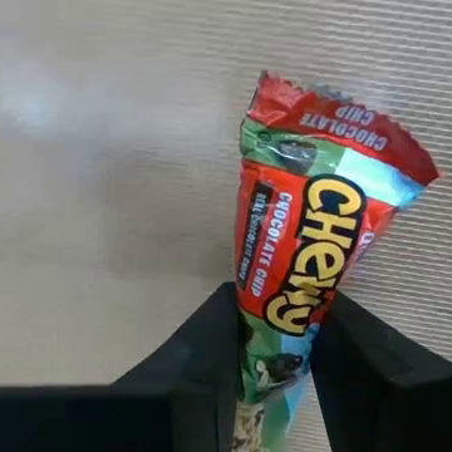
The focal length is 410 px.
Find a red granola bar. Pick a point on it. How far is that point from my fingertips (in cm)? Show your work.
Where the fingertips would meet: pixel (271, 297), depth ≈ 10.9 cm
Red granola bar: pixel (308, 283), depth ≈ 8.1 cm
Forward = object depth − fingertip depth = 8.1 − 10.9 = -2.8 cm
Right of the fingertips ≈ 0.5 cm
Down from the fingertips ≈ -0.8 cm
Distance = √(forward² + right² + down²) = √((-2.8)² + 0.5² + (-0.8)²) = 3.0 cm
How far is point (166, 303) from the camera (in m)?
0.13
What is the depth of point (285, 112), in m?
0.08
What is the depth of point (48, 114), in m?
0.12
